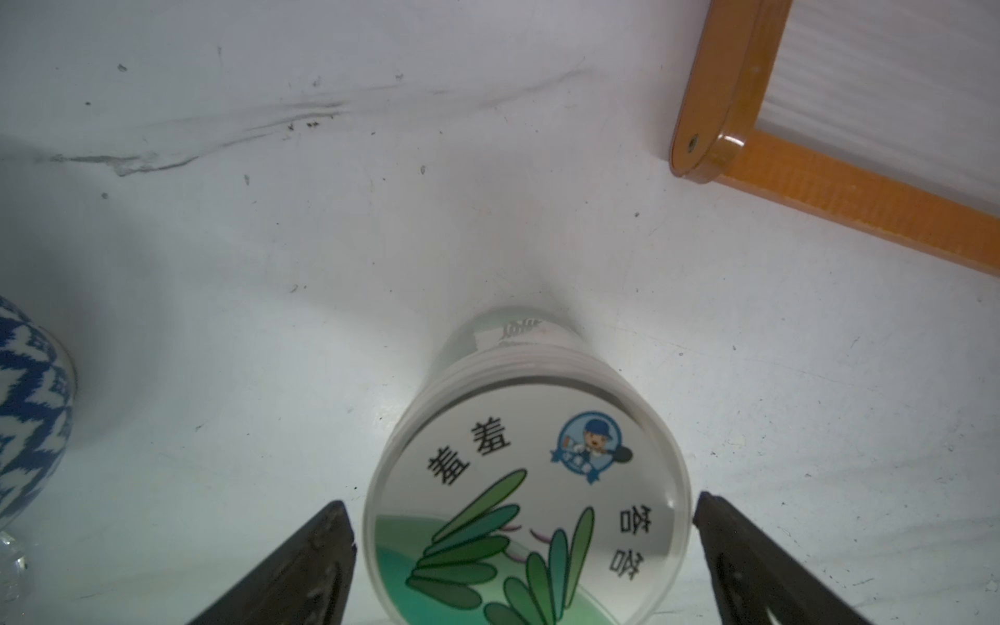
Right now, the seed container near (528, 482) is 2 centimetres from the gripper tips.
